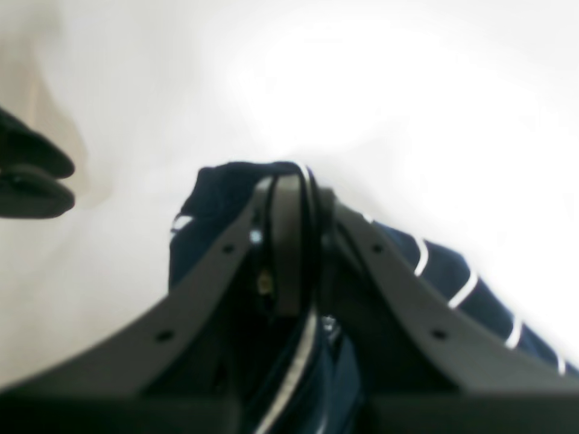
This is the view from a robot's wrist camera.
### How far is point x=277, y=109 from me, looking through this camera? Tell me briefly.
Looks like 28.0 cm.

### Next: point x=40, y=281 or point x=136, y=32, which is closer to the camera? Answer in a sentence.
Point x=40, y=281 is closer.

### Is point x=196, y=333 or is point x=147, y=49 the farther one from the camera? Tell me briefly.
Point x=147, y=49, by depth.

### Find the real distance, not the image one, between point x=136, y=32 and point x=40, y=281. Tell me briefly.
Just about 24.4 cm.

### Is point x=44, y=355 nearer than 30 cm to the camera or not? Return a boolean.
True

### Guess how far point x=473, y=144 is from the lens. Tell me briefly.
Somewhere near 25.4 cm.

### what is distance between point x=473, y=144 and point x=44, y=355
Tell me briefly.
Straight line: 34.0 cm.

